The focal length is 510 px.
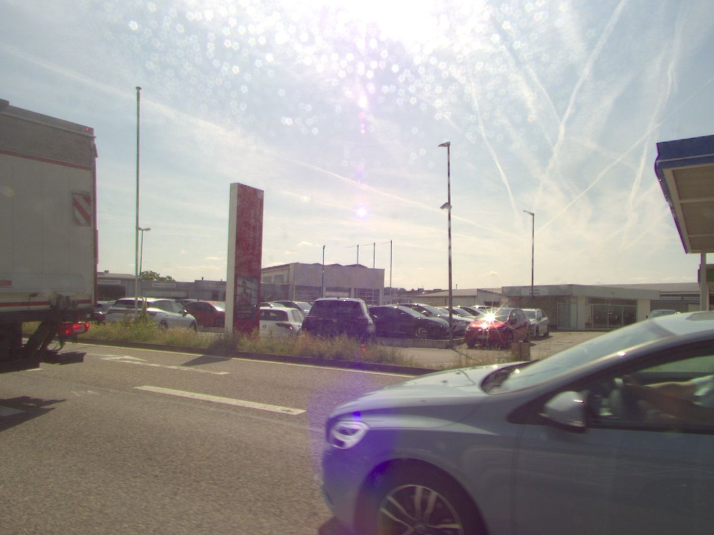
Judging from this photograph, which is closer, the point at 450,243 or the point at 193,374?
the point at 193,374

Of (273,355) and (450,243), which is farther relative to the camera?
(450,243)

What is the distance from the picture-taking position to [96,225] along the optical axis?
282 inches

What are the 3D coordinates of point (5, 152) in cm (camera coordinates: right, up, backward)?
(-428, 134, -619)

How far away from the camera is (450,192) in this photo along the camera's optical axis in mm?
21324

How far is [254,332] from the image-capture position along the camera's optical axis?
1183cm

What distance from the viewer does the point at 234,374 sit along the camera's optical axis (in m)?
8.95

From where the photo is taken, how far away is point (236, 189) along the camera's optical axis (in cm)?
1380

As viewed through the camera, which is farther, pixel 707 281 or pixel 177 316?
pixel 707 281

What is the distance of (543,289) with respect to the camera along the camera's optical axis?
40.9 m

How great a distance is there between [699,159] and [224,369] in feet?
40.4

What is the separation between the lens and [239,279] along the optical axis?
44.9ft

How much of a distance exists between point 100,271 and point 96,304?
1.58ft

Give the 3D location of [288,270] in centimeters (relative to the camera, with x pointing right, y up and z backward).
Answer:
(-929, -46, -6882)

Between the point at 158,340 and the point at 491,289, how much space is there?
40911 millimetres

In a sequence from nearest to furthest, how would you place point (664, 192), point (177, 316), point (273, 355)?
point (273, 355)
point (664, 192)
point (177, 316)

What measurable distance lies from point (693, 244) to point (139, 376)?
28610 millimetres

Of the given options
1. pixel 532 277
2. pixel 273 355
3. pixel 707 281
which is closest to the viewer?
pixel 273 355

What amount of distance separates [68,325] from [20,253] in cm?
123

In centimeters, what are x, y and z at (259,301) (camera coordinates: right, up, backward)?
(-279, -92, -1439)

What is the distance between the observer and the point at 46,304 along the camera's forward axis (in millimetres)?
6582

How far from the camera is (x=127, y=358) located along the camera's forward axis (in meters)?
10.8

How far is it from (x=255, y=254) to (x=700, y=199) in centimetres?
1424
